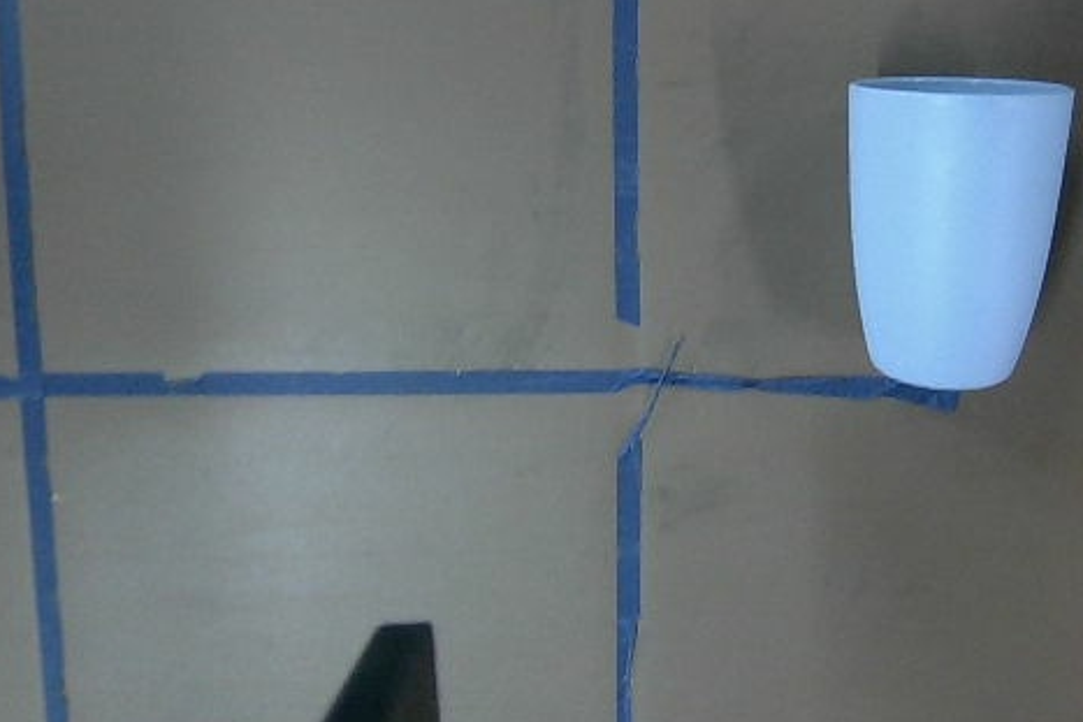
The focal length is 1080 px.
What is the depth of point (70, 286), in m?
0.43
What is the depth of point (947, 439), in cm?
44.6
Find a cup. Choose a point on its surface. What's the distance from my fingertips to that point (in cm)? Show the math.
Where the fingertips would meet: at (762, 640), depth ≈ 16.0 cm
Cup: at (951, 156), depth ≈ 36.0 cm
Forward = object depth - fingertip depth = 36.0 - 16.0 = 20.0 cm
Right of the fingertips ≈ 7.9 cm
Down from the fingertips ≈ -9.0 cm
Total distance = sqrt(forward^2 + right^2 + down^2) = sqrt(20.0^2 + 7.9^2 + (-9.0)^2) = 23.3 cm
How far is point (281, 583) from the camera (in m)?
0.45
